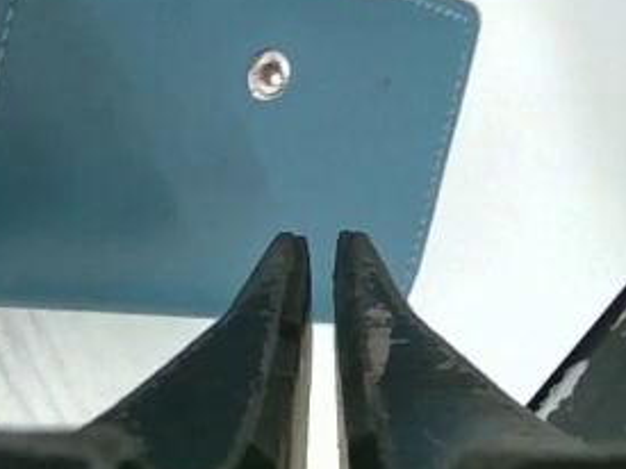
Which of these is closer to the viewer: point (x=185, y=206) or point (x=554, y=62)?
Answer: point (x=185, y=206)
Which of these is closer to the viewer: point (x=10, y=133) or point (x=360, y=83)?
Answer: point (x=10, y=133)
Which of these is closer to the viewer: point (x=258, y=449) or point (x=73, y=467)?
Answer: point (x=73, y=467)
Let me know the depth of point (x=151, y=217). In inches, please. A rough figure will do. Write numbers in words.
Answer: seven inches
